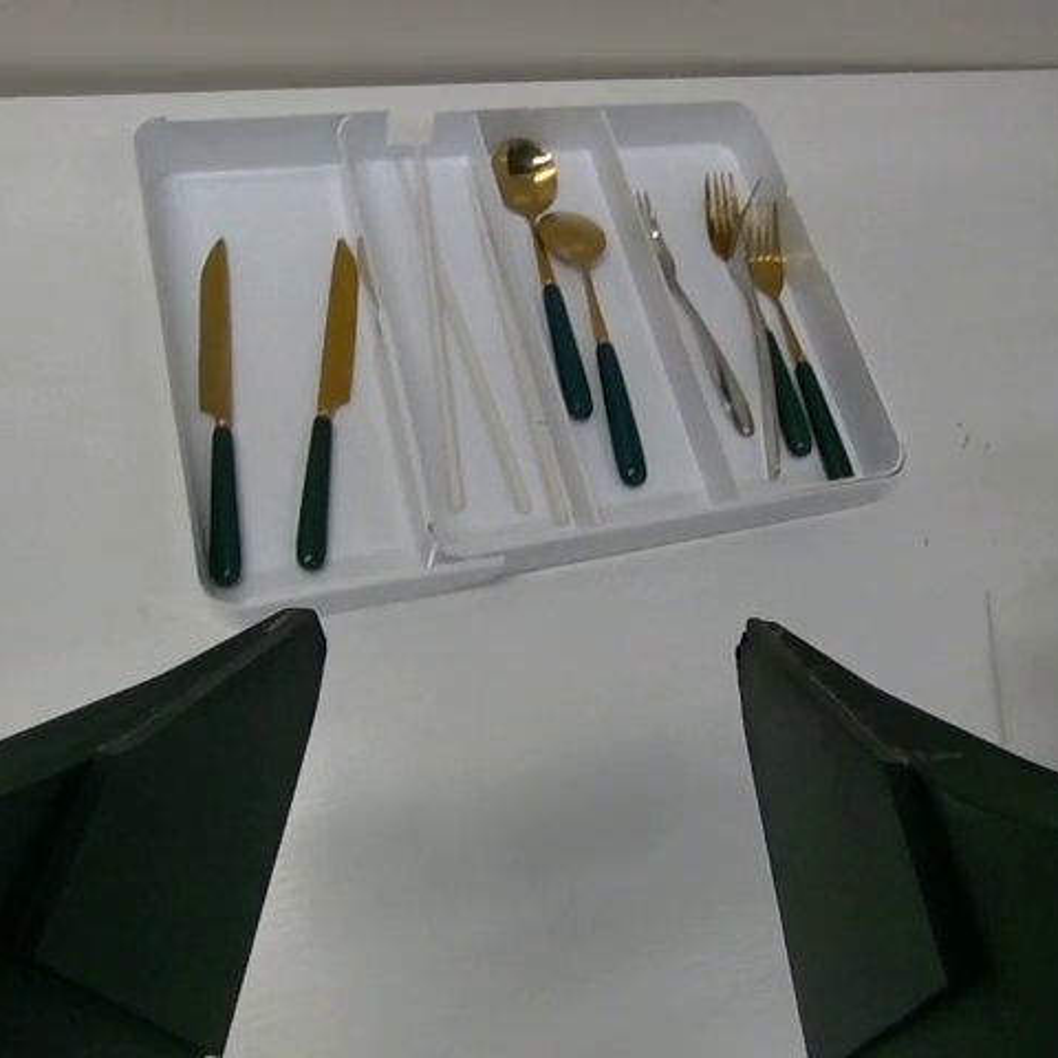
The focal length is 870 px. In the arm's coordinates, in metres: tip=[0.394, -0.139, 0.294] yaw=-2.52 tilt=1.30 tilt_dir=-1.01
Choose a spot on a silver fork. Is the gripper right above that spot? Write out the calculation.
Silver fork: pixel (728, 386)
Going straight down, the gripper lands at: (409, 802)
Error right in the picture ≈ 0.162 m
Error up in the picture ≈ 0.235 m
Picture right, in the arm's axes = (cos(yaw), sin(yaw)) = (cos(-2.52), sin(-2.52)) = (-0.813, -0.582)
Picture up, in the arm's axes = (-sin(yaw), cos(yaw)) = (0.582, -0.813)
Move = error right × picture right + error up × picture up = 0.162 × (-0.813, -0.582) + 0.235 × (0.582, -0.813) = (0.005, -0.285) m
New position = tip + move = (0.394, -0.139) + (0.005, -0.285) = (0.399, -0.424) m
Distance to move = √(0.005² + (-0.285)²) = 0.285 m
Lined up (within 0.02 m)? 0.285 ≥ 0.02, so no
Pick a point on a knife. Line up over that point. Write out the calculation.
Knife: pixel (336, 358)
Going straight down, the gripper lands at: (409, 802)
Error right in the picture ≈ -0.057 m
Error up in the picture ≈ 0.221 m
Picture right, in the arm's axes = (cos(yaw), sin(yaw)) = (cos(-2.52), sin(-2.52)) = (-0.813, -0.582)
Picture up, in the arm's axes = (-sin(yaw), cos(yaw)) = (0.582, -0.813)
Move = error right × picture right + error up × picture up = -0.057 × (-0.813, -0.582) + 0.221 × (0.582, -0.813) = (0.175, -0.146) m
New position = tip + move = (0.394, -0.139) + (0.175, -0.146) = (0.569, -0.285) m
Distance to move = √(0.175² + (-0.146)²) = 0.228 m
Lined up before the move (within 0.02 m)? 0.228 ≥ 0.02, so no
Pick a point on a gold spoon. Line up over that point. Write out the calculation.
Gold spoon: pixel (571, 236)
Going straight down, the gripper lands at: (409, 802)
Error right in the picture ≈ 0.066 m
Error up in the picture ≈ 0.318 m
Picture right, in the arm's axes = (cos(yaw), sin(yaw)) = (cos(-2.52), sin(-2.52)) = (-0.813, -0.582)
Picture up, in the arm's axes = (-sin(yaw), cos(yaw)) = (0.582, -0.813)
Move = error right × picture right + error up × picture up = 0.066 × (-0.813, -0.582) + 0.318 × (0.582, -0.813) = (0.131, -0.297) m
New position = tip + move = (0.394, -0.139) + (0.131, -0.297) = (0.525, -0.436) m
Distance to move = √(0.131² + (-0.297)²) = 0.325 m
Lined up before the move (within 0.02 m)? 0.325 ≥ 0.02, so no
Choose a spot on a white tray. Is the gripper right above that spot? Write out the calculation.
White tray: pixel (274, 186)
Going straight down, the gripper lands at: (409, 802)
Error right in the picture ≈ -0.103 m
Error up in the picture ≈ 0.328 m
Picture right, in the arm's axes = (cos(yaw), sin(yaw)) = (cos(-2.52), sin(-2.52)) = (-0.813, -0.582)
Picture up, in the arm's axes = (-sin(yaw), cos(yaw)) = (0.582, -0.813)
Move = error right × picture right + error up × picture up = -0.103 × (-0.813, -0.582) + 0.328 × (0.582, -0.813) = (0.275, -0.207) m
New position = tip + move = (0.394, -0.139) + (0.275, -0.207) = (0.669, -0.346) m
Distance to move = √(0.275² + (-0.207)²) = 0.344 m
Lined up (within 0.02 m)? 0.344 ≥ 0.02, so no
